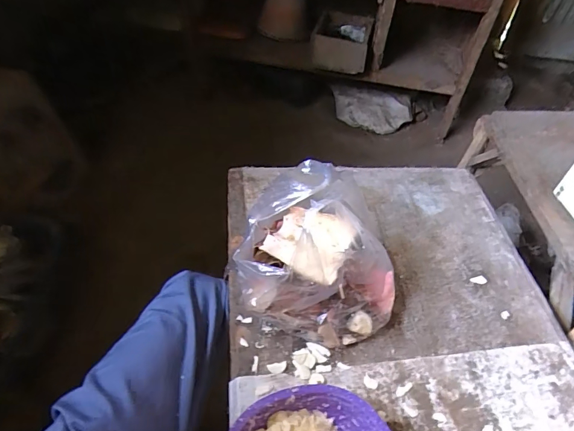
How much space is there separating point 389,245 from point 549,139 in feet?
1.811

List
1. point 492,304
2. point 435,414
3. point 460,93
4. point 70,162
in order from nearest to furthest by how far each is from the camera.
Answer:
point 435,414, point 492,304, point 70,162, point 460,93

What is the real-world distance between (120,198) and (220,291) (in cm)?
112.9

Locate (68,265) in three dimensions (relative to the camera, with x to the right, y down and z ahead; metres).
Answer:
(-0.768, 0.186, 1.506)

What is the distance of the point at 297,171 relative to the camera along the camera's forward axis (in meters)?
0.580

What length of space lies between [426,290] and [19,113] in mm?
1283

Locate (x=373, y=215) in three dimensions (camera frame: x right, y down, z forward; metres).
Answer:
(0.176, 0.002, 0.826)

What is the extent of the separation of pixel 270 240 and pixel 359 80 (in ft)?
5.036

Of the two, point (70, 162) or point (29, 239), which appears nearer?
point (29, 239)

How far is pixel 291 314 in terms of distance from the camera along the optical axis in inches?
23.46

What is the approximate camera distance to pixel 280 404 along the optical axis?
489 millimetres

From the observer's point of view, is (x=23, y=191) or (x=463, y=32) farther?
(x=463, y=32)

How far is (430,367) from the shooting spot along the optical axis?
1.957 feet

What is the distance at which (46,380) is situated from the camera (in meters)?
1.094

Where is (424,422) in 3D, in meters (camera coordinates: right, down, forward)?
(0.193, 0.290, 0.539)

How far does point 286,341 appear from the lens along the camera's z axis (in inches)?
24.26

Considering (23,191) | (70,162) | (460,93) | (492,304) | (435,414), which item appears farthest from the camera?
(460,93)

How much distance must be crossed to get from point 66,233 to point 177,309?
1065mm

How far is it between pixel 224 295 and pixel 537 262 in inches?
46.06

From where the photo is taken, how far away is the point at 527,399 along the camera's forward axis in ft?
1.858

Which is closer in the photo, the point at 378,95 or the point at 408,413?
the point at 408,413

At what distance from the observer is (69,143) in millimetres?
1656

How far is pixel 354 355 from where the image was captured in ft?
1.982
